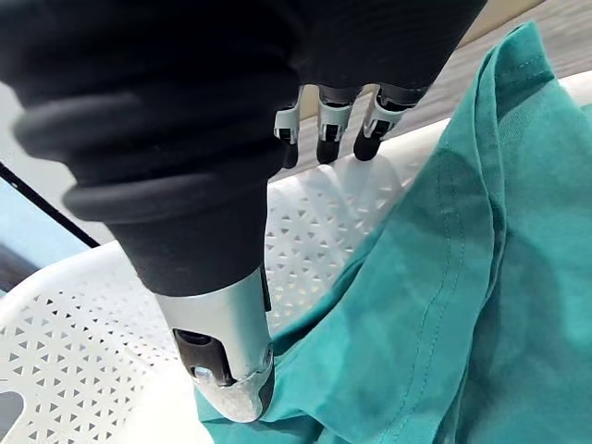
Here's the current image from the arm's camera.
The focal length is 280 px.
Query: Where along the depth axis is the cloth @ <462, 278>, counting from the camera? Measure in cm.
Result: Roughly 12.9 cm.
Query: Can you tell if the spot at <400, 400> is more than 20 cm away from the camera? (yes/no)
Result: No.
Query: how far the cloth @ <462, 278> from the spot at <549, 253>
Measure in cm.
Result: Roughly 3.4 cm.
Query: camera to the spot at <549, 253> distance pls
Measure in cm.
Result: Roughly 11.4 cm.
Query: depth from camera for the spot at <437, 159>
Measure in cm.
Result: Roughly 13.8 cm.
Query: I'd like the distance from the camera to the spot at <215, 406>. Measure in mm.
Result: Roughly 78 mm.
